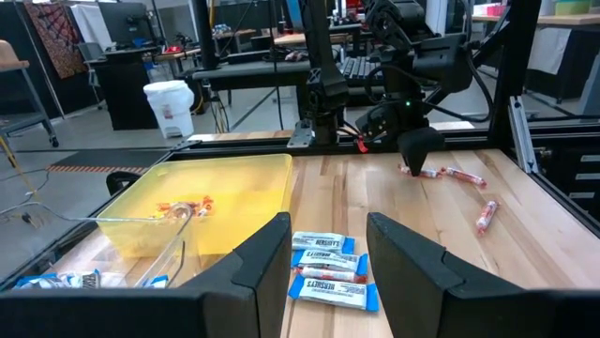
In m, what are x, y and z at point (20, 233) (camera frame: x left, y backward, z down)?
(1.918, -2.040, 0.417)

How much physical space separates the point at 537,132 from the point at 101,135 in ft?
15.227

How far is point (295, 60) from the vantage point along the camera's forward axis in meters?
1.011

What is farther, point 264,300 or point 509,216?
point 509,216

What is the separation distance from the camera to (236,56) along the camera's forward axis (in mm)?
1136

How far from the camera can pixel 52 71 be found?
175.51 inches

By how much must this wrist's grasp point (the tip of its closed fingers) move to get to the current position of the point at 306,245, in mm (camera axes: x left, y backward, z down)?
(6, -289, 78)

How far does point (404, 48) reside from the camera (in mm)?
446

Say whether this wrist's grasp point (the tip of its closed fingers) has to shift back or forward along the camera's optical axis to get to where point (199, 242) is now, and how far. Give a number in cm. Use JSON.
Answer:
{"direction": "forward", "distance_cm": 29.6}

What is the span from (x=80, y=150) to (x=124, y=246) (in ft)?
12.936

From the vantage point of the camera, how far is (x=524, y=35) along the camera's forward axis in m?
0.518

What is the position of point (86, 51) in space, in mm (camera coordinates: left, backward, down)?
(3388, -4710, -1889)

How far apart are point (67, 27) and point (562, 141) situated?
6.176 m

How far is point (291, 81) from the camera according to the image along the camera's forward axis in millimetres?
983

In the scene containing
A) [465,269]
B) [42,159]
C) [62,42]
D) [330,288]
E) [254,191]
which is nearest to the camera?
[465,269]

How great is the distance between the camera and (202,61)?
1.054 m

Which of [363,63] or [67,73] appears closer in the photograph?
[363,63]

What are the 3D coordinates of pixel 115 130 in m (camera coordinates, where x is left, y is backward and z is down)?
(2.552, -4.115, -0.556)

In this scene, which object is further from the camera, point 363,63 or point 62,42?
point 62,42

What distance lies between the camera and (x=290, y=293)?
33.3 centimetres

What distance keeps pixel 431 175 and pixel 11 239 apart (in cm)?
261.8

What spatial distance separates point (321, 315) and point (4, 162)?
14.808ft

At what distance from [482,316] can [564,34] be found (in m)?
4.180

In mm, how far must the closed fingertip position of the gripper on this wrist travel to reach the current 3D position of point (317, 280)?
256

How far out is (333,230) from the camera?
437mm

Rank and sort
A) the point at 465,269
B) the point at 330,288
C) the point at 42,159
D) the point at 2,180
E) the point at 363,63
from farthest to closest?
the point at 42,159 > the point at 2,180 > the point at 363,63 > the point at 330,288 > the point at 465,269

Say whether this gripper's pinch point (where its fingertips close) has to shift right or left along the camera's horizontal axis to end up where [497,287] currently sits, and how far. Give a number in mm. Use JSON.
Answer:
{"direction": "right", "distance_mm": 27}
